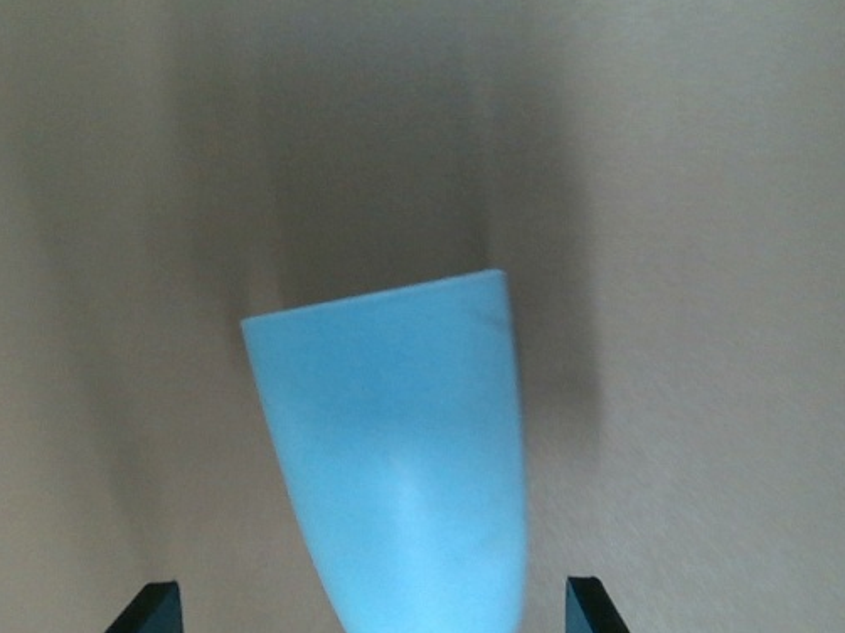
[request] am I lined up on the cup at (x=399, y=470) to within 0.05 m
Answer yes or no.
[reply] Yes.
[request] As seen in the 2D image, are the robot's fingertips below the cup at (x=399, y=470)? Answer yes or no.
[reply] Yes.
